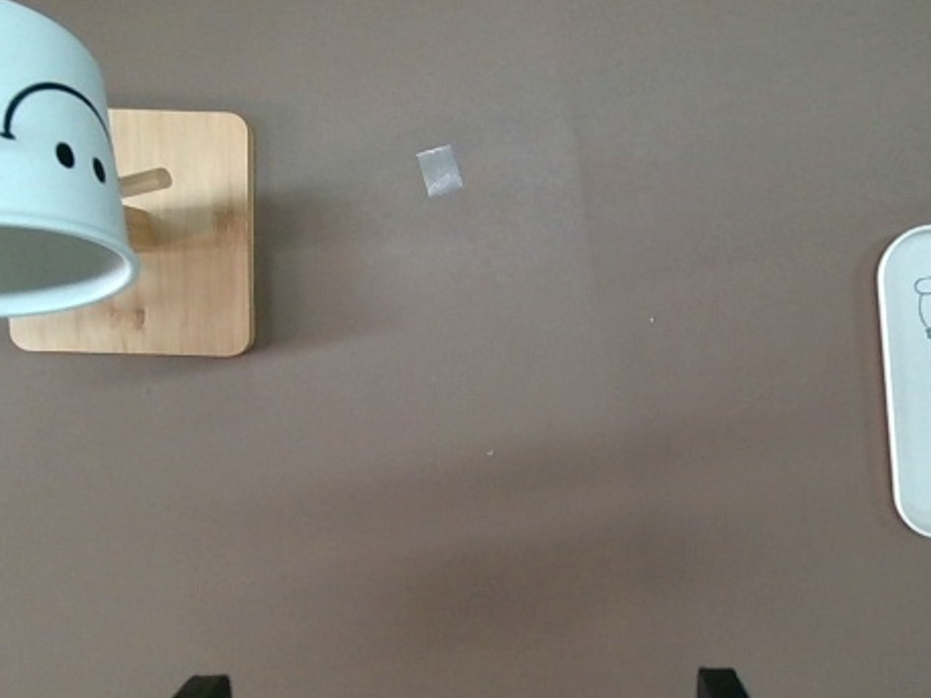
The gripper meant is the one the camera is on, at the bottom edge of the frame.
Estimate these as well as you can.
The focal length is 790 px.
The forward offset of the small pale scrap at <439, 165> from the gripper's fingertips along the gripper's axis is 0.379 metres.
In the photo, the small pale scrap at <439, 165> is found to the left of the gripper.
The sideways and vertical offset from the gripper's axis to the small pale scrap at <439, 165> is 0.044 metres to the left and 0.181 metres up.
